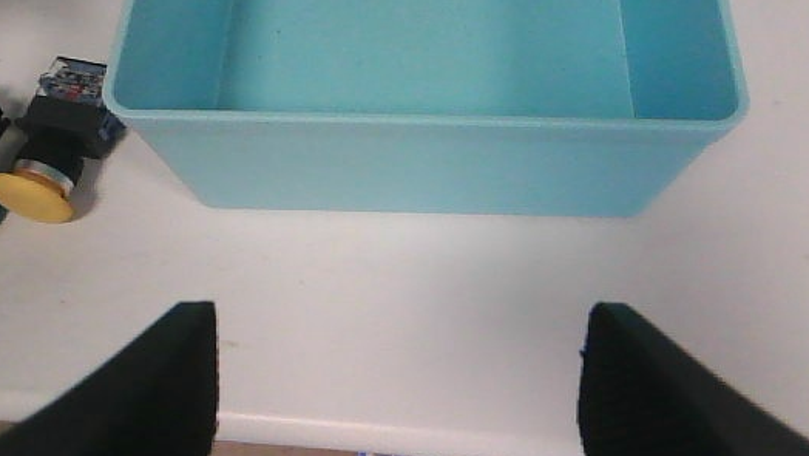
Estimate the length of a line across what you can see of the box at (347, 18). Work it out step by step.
Real size ≈ 23.1 cm
Endpoints: (125, 18), (727, 18)
Size in the image = 727 - 125 = 602 px
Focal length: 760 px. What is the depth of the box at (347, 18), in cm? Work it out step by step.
Distance from the camera = focal length * real size / size in the image = 760 * 23.1 / 602 = 29.2 cm
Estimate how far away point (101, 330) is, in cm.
34.2
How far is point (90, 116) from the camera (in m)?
0.361
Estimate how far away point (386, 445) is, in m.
0.323
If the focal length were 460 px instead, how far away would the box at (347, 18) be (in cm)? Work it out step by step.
Distance from the camera = focal length * real size / size in the image = 460 * 23.1 / 602 = 17.7 cm
